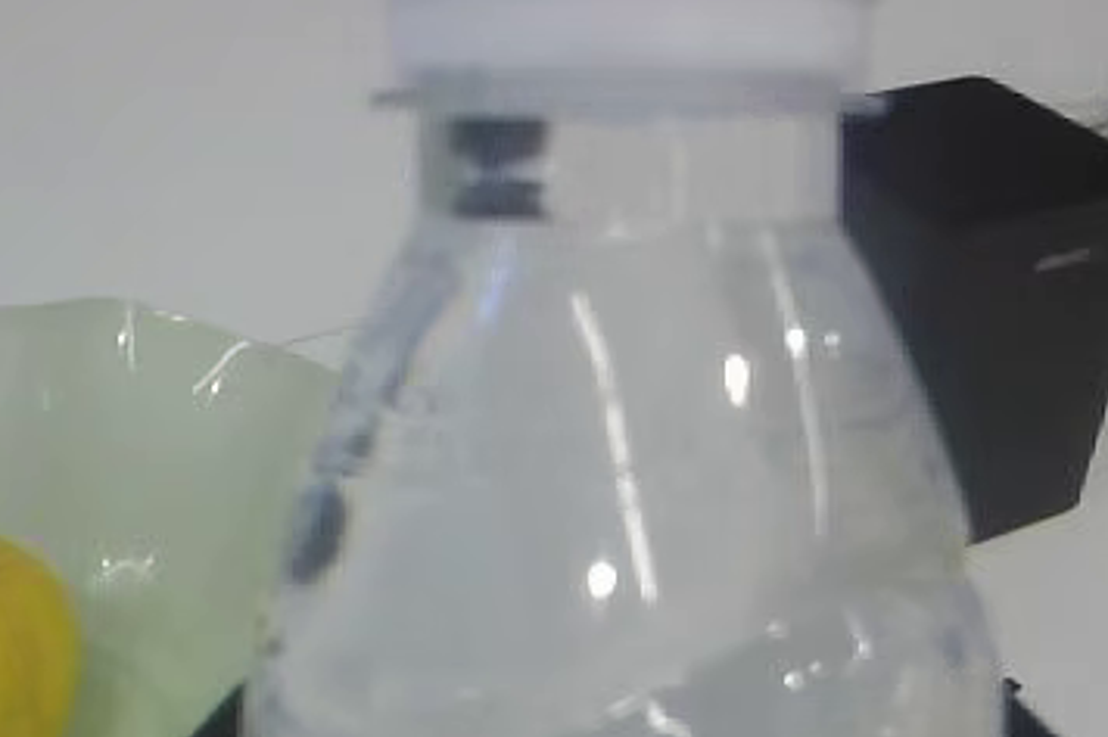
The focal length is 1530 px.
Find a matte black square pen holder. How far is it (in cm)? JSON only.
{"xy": [1003, 225], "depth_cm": 35.1}
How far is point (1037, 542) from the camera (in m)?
0.414
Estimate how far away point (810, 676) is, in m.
0.087
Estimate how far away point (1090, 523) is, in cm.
42.4
